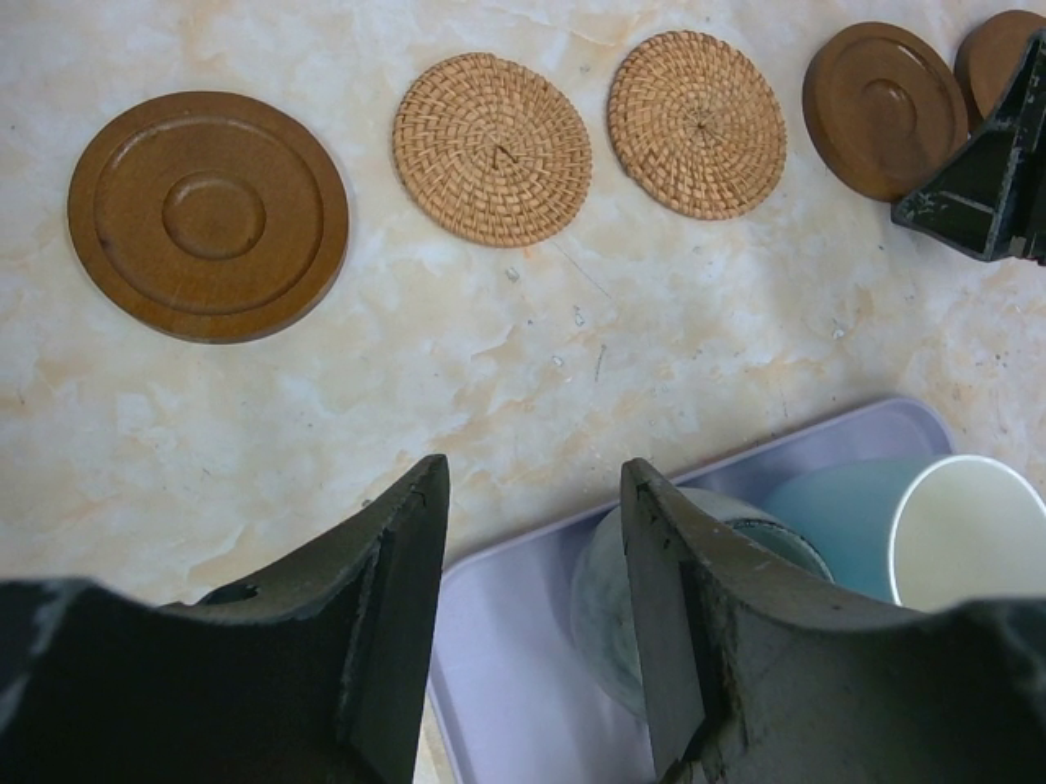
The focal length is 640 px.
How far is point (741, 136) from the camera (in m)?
0.35
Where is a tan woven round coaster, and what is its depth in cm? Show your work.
Position in the image: (492, 151)
Edges: (401, 106), (584, 198)
Size in pixels = sqrt((584 - 401)**2 + (198 - 106)**2) = 205 px
Physical size ~ 9.8 cm
Distance = focal length * physical size / size in pixels = 640 * 9.8 / 205 = 30.6 cm
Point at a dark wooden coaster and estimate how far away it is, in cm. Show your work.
Position in the image: (208, 208)
Edges: (208, 92), (208, 342)
Size in pixels = 342 - 92 = 250 px
Physical size ~ 10.9 cm
Distance = focal length * physical size / size in pixels = 640 * 10.9 / 250 = 27.9 cm
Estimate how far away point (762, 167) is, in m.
0.35
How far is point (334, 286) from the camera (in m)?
0.29
